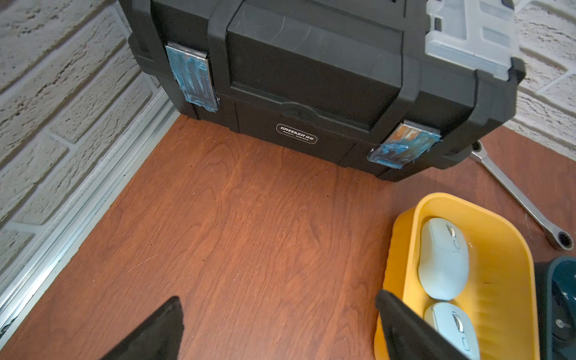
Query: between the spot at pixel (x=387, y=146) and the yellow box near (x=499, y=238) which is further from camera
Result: The yellow box near (x=499, y=238)
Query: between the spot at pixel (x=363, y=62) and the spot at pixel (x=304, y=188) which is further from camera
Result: The spot at pixel (x=304, y=188)
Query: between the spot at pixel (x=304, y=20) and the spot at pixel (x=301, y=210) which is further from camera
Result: The spot at pixel (x=301, y=210)
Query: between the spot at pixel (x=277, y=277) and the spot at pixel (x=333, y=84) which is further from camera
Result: The spot at pixel (x=277, y=277)
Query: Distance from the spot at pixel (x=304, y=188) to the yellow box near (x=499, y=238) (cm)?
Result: 28.4 centimeters
